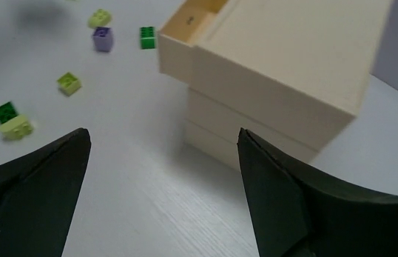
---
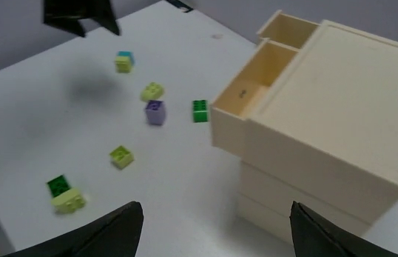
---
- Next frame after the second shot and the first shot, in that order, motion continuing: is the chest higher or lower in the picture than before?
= higher
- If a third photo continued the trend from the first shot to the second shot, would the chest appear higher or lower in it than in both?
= lower
